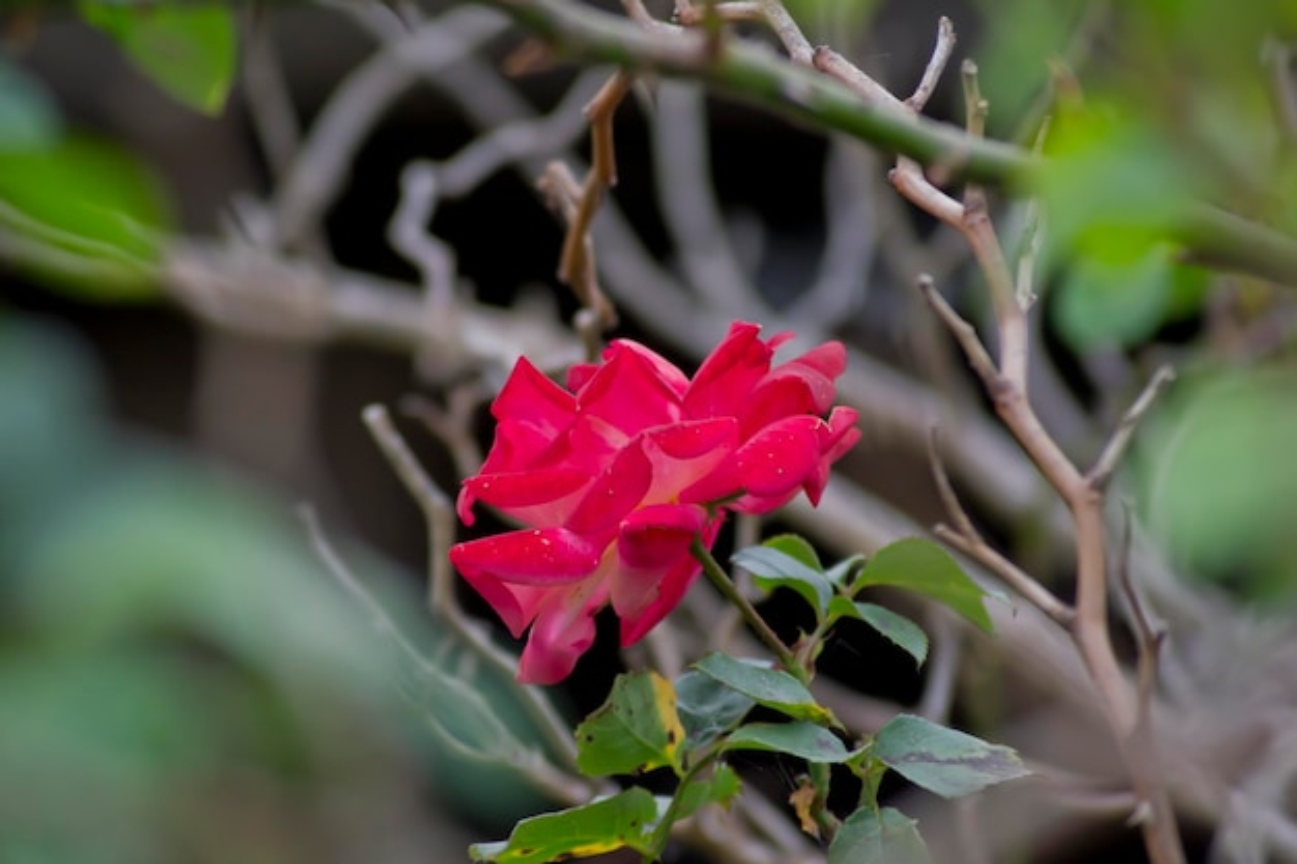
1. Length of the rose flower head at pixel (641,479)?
roughly 8.4 cm
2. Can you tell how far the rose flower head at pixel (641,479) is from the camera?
roughly 50.9 cm
